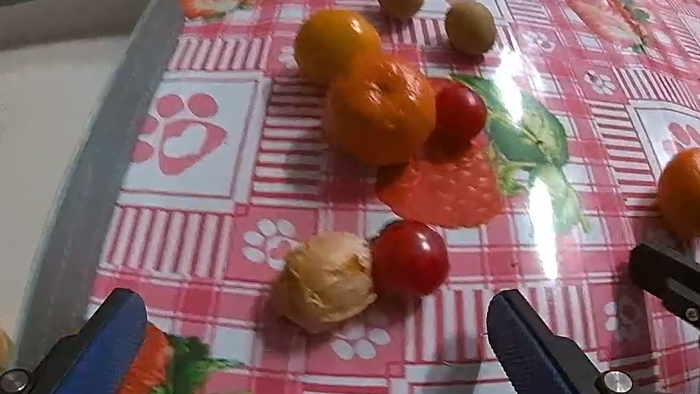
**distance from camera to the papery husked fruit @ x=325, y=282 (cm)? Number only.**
11.0

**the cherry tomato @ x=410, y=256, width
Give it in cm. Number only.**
2.3

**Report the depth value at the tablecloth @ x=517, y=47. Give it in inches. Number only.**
7.7

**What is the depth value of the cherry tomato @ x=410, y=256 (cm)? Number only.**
11.6

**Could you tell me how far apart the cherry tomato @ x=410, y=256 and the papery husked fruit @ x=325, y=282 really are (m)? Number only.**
0.026

